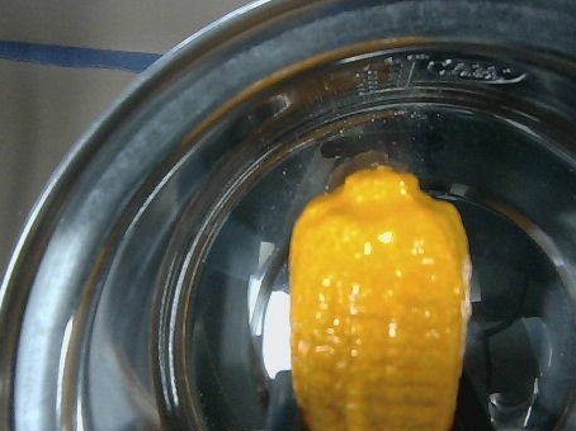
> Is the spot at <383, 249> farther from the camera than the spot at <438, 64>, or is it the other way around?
the spot at <438, 64>
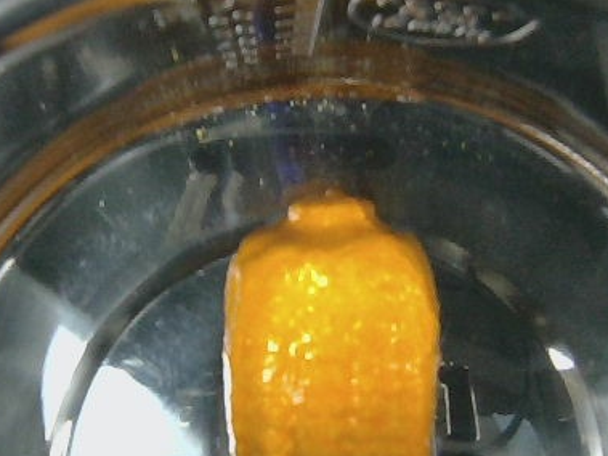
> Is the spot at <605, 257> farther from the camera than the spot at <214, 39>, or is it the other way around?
the spot at <605, 257>
